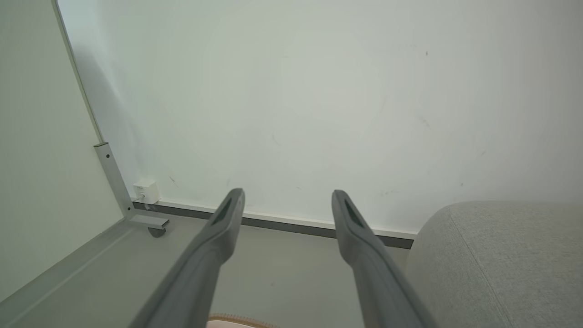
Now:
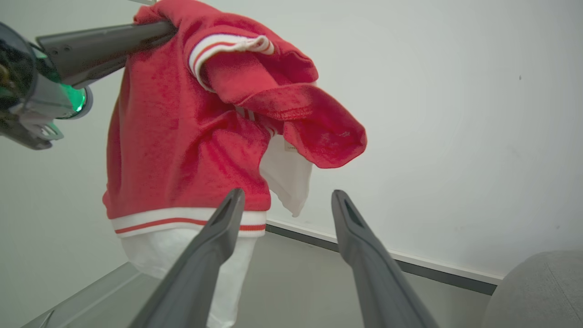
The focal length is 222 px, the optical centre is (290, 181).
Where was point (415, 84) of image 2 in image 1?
[339, 58]
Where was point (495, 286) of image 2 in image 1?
[412, 240]
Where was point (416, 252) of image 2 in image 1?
hidden
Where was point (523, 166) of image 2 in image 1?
[430, 134]
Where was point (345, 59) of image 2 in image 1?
[272, 29]
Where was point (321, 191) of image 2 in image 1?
[258, 168]
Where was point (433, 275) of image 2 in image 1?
hidden
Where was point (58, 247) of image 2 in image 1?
out of view
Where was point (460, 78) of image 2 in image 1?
[378, 52]
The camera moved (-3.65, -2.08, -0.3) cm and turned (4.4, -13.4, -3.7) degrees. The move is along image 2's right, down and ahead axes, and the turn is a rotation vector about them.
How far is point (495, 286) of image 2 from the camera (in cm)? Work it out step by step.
In image 1: (412, 240)
Lens distortion: too large to triangulate
Depth by eye ≈ 60.3 cm
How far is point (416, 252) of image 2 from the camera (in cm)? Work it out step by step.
In image 1: hidden, so can't triangulate
Depth by eye ≈ 69.4 cm
